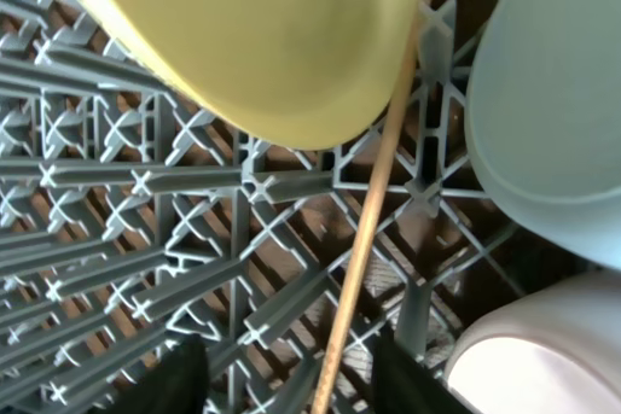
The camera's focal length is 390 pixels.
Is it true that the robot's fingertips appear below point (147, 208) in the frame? Yes.
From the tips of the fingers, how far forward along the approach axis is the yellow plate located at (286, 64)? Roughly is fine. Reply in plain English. The along-axis distance from the fingertips to the yellow plate located at (286, 64) works out to 0.05 metres.
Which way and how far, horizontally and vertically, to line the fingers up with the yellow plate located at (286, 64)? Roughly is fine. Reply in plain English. In the plane normal to the approach direction, the tool must move to align with the yellow plate located at (286, 64) by 0.00 metres to the right and 0.06 metres up.
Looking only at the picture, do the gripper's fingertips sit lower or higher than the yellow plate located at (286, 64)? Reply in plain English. The gripper's fingertips are lower in the picture.
